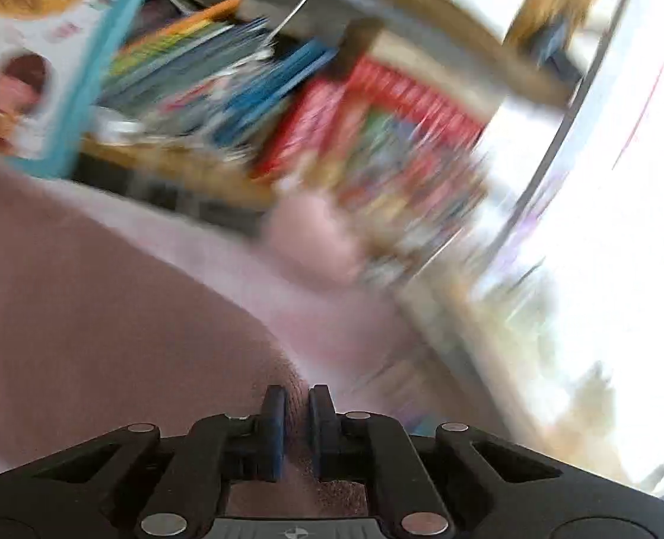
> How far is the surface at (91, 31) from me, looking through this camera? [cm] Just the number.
35.0
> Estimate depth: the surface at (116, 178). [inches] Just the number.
16.6
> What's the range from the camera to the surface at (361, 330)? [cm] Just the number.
40.0
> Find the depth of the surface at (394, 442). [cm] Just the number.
8.2
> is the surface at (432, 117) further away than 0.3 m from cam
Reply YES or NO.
YES
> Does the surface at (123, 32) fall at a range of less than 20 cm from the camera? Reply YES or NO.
NO
